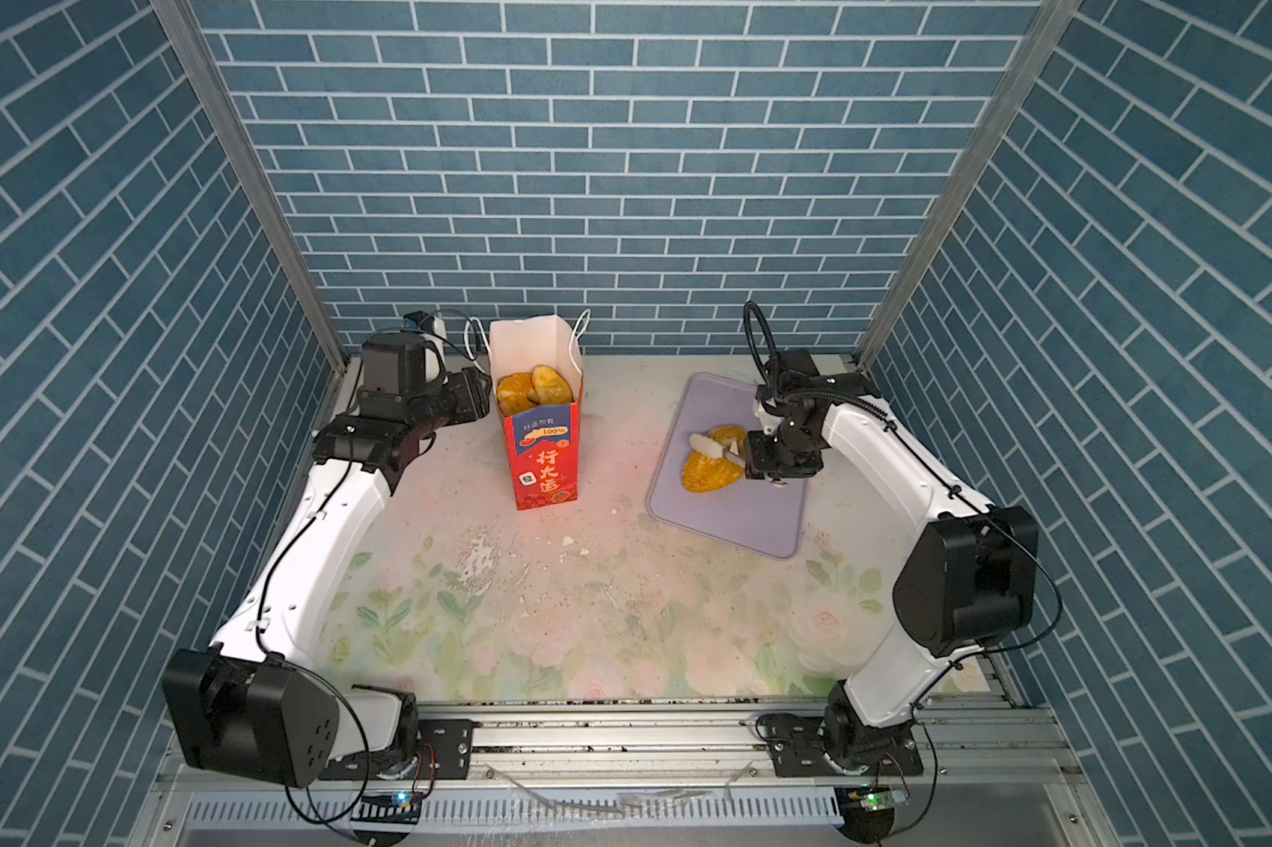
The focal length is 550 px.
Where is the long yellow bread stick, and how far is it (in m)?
(548, 387), 0.987 m
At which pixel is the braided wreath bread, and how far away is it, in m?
(512, 398), 0.971 m
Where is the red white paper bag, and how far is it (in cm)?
(534, 365), 102.1 cm
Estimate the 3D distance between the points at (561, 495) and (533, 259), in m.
0.463
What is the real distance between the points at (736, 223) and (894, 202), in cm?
28.3
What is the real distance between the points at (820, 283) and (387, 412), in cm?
92.7
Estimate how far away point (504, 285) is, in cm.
114.4
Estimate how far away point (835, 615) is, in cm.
87.8
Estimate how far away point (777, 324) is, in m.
1.214
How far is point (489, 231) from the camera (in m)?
1.046
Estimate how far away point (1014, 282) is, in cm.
84.7
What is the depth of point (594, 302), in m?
1.169
